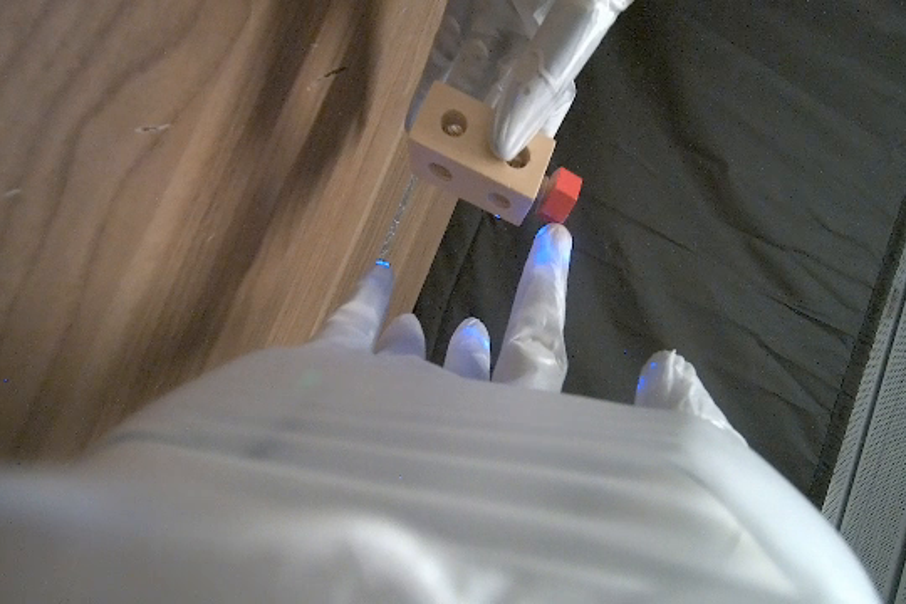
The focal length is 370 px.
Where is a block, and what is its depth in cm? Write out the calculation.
Position in the image: (480, 155)
Edge pixels: (416, 122), (539, 186)
Size in the image = sqrt((539 - 416)^2 + (186 - 122)^2) = 139 px
Real size ≈ 5.9 cm
Depth = focal length * real size / size in the image = 370 * 5.9 / 139 = 15.7 cm
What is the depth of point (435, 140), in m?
0.16
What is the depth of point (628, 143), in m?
0.70
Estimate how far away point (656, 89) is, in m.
0.72
